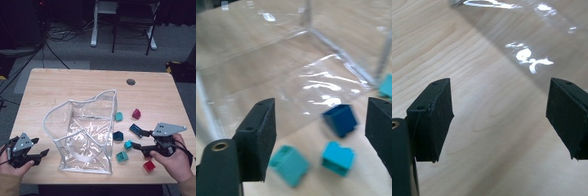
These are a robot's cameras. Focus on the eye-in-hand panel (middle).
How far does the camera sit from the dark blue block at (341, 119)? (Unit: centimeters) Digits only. 21.8
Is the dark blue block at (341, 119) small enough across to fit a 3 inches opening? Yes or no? Yes
